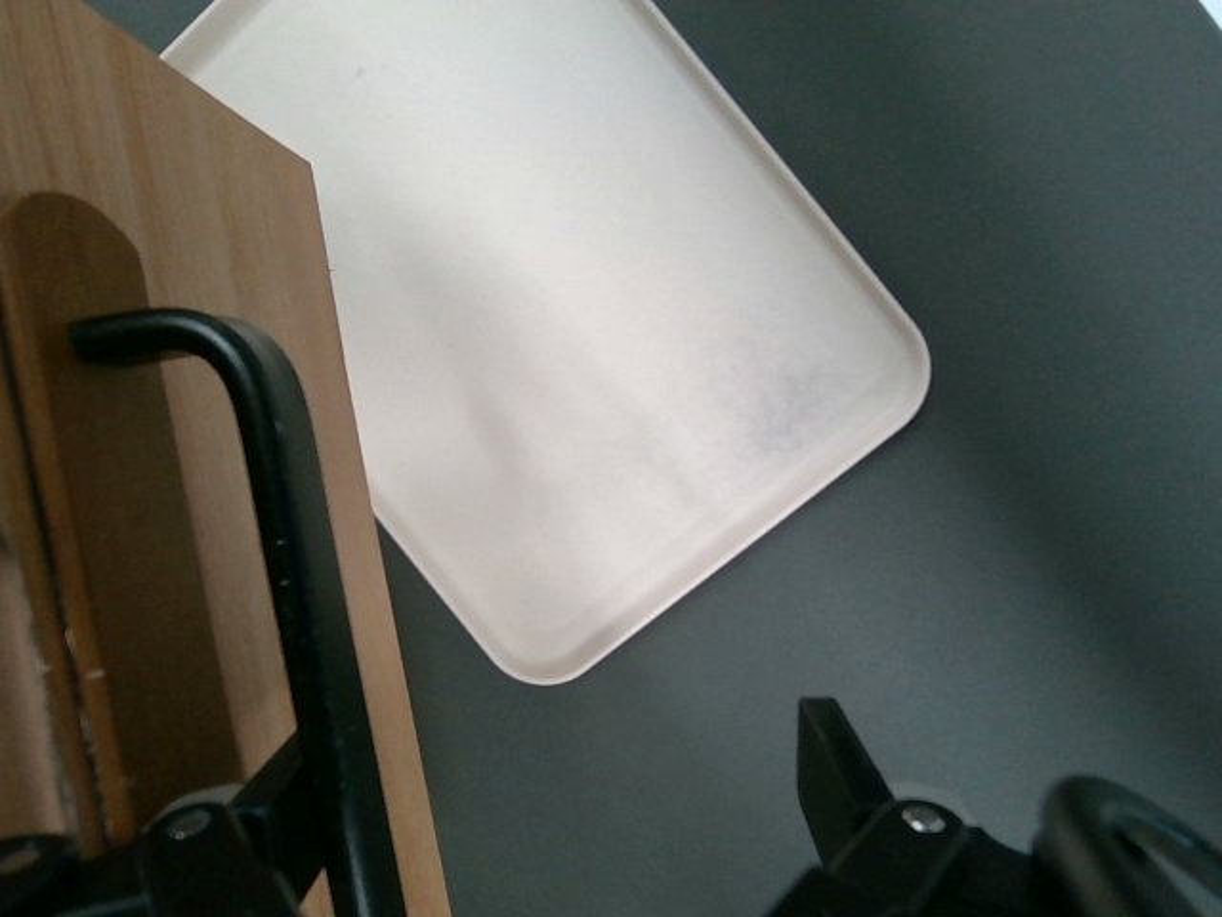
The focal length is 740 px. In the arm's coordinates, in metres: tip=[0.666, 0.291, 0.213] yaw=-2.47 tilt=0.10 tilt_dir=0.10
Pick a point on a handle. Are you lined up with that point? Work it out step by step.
Handle: at (316, 633)
Spot straight below the gripper: (641, 530)
Error right in the picture ≈ -0.033 m
Error up in the picture ≈ 0.030 m, after correcting for the viewing angle (in raw pixels, the point is below the landing spot)
Picture right, in the arm's axes = (cos(yaw), sin(yaw)) = (cos(-2.47), sin(-2.47)) = (-0.783, -0.622)
Picture up, in the arm's axes = (-sin(yaw), cos(yaw)) = (0.622, -0.783)
Move = error right * picture right + error up * picture up = -0.033 * (-0.783, -0.622) + 0.030 * (0.622, -0.783) = (0.044, -0.003) m
New position = tip + move = (0.666, 0.291) + (0.044, -0.003) = (0.710, 0.288) m
Length of the move = sqrt(0.044^2 + (-0.003)^2) = 0.044 m
Lined up (within 0.02 m)? 0.044 >= 0.02, so no
